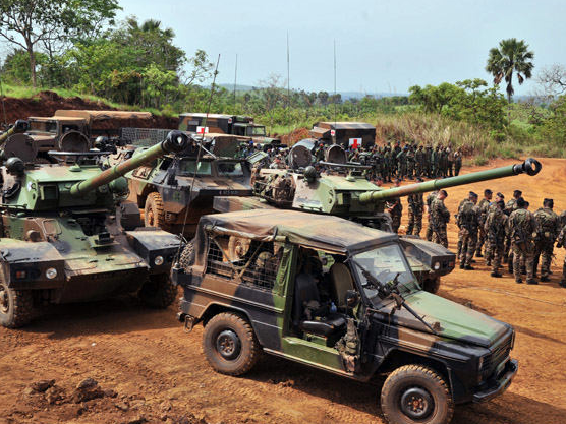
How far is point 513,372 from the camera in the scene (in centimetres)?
644

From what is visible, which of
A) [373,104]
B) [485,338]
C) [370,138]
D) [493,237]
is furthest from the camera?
[373,104]

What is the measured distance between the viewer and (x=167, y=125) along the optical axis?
118ft

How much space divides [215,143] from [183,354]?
7669mm

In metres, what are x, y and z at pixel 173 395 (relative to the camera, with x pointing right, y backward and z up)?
(-1.16, -6.81, -1.95)

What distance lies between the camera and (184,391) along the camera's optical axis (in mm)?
6878

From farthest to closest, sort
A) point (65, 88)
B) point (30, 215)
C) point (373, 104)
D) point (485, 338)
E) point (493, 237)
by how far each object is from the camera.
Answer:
point (373, 104) → point (65, 88) → point (493, 237) → point (30, 215) → point (485, 338)

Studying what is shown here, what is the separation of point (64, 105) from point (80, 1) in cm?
797

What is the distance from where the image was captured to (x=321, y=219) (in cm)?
756

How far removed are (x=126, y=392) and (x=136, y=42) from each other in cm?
3804

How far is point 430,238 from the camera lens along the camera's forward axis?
14.7 m

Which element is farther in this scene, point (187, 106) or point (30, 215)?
point (187, 106)

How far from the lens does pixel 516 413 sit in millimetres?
6598

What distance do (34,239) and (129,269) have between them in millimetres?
1485

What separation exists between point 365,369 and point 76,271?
4.38 metres

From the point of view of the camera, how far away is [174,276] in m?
7.56

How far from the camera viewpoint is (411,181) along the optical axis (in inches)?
1003

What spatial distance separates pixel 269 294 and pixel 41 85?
33686 millimetres

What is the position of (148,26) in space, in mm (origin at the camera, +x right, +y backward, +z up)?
(-9373, -44587, 12896)

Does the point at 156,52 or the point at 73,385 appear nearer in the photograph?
the point at 73,385

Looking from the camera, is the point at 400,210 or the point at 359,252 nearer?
the point at 359,252

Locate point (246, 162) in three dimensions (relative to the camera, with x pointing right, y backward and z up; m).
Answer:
(-0.87, -15.45, 1.21)

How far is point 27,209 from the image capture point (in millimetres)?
9676
